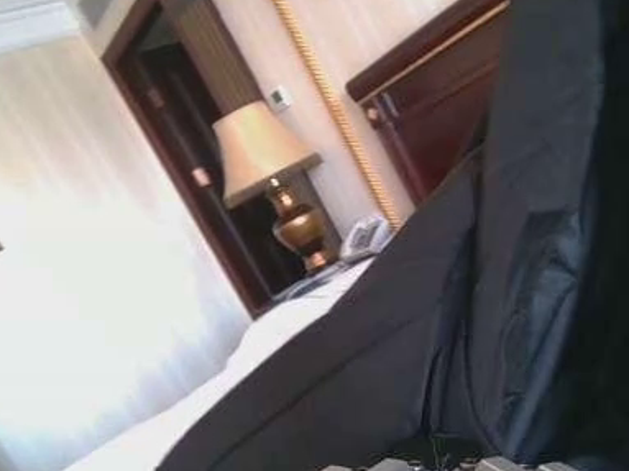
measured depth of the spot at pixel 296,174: 2.7 m
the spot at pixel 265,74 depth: 2.9 m
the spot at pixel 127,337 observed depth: 3.6 m
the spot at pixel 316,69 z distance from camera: 2.6 m
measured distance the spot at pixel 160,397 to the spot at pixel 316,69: 2.0 m
